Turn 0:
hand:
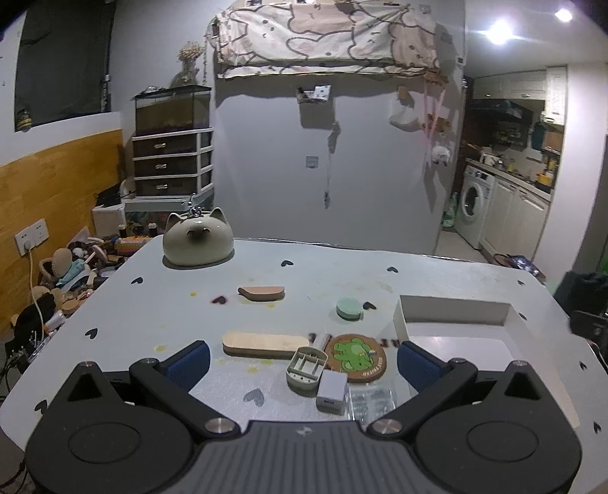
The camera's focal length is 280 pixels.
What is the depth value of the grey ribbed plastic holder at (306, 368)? 15 inches
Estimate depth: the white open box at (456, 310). 19 inches
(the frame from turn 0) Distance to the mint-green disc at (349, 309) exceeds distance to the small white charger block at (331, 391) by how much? 6 inches
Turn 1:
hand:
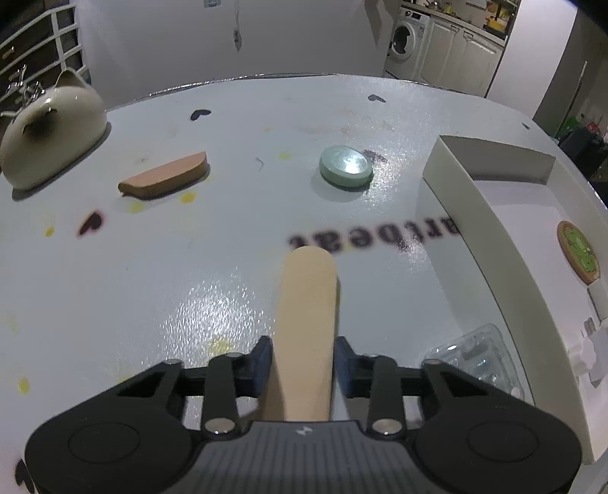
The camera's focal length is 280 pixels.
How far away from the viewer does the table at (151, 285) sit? 7 inches
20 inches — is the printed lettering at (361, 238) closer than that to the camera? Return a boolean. True
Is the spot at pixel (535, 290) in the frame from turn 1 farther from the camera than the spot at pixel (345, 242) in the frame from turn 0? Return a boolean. False
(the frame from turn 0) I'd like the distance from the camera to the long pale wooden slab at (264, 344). 17 inches
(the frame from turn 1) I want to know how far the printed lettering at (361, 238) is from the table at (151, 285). 6 inches
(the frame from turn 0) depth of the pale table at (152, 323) 18 inches
